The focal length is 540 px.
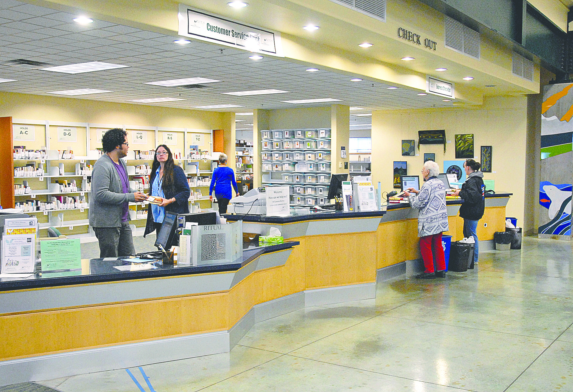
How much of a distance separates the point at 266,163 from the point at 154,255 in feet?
32.4

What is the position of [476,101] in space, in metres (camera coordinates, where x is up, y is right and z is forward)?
(2.15, 4.31, 12.41)

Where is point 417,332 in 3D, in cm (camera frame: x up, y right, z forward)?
(-126, 122, 503)

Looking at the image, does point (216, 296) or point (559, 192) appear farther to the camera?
point (559, 192)

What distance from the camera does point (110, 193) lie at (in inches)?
194

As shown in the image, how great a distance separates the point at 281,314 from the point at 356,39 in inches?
145

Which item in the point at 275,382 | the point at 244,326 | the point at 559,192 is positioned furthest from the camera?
the point at 559,192

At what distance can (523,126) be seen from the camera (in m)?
12.6

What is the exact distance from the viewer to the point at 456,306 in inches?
235

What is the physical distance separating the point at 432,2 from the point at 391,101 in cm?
533

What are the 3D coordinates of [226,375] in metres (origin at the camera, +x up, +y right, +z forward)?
(-1.31, -0.44, 3.95)

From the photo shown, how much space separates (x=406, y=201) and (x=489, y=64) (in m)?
3.42

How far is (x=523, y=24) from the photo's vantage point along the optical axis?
920 cm

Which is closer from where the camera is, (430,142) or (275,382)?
(275,382)

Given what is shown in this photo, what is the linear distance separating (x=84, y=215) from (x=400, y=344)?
8953 millimetres

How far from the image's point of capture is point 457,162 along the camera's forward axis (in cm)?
1356

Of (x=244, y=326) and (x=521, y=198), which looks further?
(x=521, y=198)

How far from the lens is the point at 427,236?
7392 mm

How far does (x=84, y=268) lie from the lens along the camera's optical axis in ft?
13.5

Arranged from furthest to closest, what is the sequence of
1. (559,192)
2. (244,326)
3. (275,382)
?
1. (559,192)
2. (244,326)
3. (275,382)

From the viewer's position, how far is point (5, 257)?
3869mm

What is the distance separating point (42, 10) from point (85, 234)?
7.62m

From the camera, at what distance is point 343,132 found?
44.0 ft
